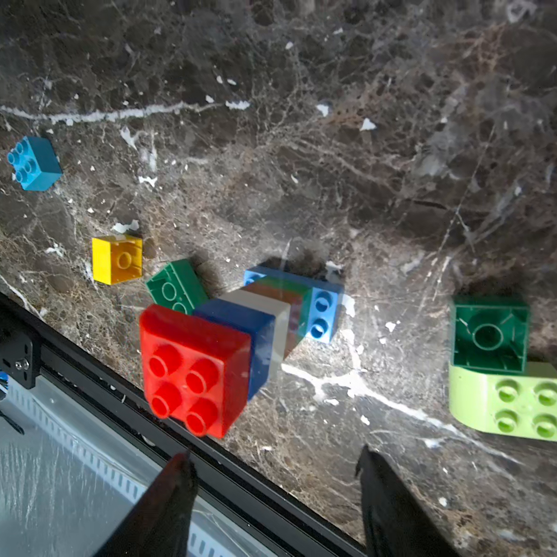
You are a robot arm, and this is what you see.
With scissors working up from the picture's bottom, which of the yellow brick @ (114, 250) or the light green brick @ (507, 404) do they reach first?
The light green brick.
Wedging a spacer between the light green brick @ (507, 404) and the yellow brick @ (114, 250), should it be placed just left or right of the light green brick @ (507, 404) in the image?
Left.
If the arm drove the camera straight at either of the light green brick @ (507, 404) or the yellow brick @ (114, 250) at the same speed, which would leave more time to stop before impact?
The yellow brick.
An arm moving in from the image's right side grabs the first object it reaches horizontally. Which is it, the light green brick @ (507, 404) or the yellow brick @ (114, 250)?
The light green brick.
